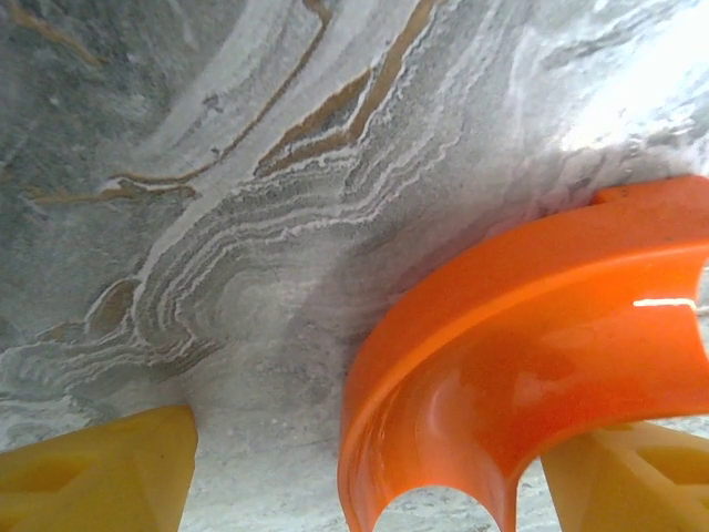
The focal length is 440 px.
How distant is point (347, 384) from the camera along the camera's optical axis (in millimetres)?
76

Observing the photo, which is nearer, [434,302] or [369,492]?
[434,302]

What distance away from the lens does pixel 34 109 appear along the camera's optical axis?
0.061 metres

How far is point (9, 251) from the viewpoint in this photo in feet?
0.237

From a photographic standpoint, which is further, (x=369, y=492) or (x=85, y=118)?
(x=369, y=492)

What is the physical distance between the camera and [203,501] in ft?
0.361

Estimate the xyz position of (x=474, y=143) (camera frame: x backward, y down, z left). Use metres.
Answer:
(-0.063, -0.018, -0.017)

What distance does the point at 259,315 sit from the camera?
7.9cm

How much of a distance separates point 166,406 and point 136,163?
0.051 m

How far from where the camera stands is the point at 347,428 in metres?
0.069

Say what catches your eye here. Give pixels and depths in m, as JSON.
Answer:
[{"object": "curved orange brick", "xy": [532, 345], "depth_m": 0.071}, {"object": "table", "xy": [223, 166], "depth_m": 0.065}]

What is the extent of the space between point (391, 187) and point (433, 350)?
2.5cm

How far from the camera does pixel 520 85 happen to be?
5.9 centimetres

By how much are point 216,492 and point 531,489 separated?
7.9 centimetres

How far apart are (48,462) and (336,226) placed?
0.199 feet

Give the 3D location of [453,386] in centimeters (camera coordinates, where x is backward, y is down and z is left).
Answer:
(-8.0, 2.2, -1.7)

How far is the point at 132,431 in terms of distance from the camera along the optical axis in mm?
78
